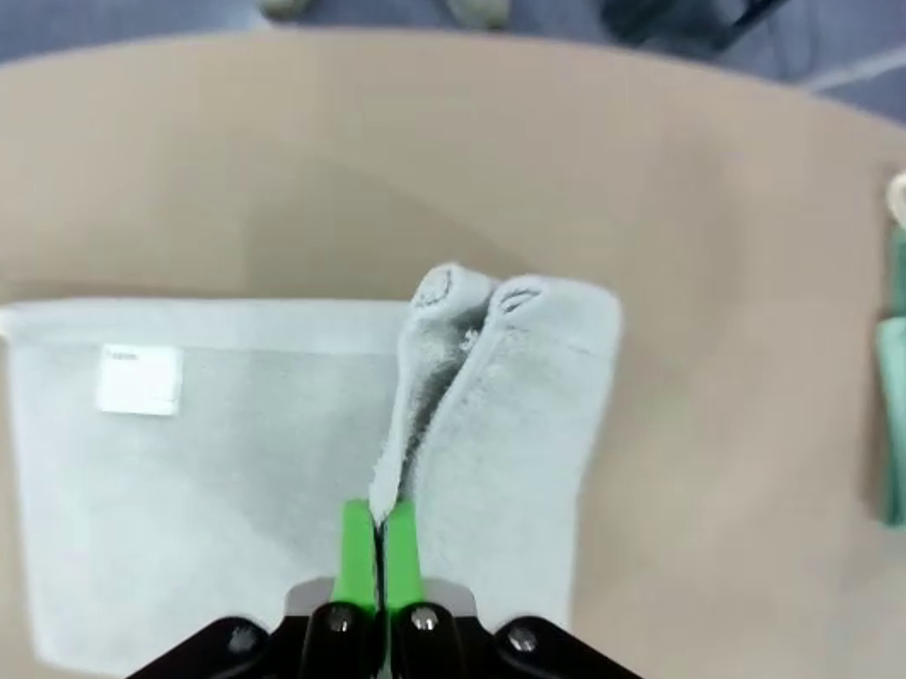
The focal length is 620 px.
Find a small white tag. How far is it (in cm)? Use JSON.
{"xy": [139, 379], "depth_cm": 23.7}
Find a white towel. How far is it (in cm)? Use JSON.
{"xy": [226, 459], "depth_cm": 24.5}
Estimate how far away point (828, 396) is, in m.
0.25
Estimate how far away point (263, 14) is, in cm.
100.6
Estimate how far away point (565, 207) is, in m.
0.23
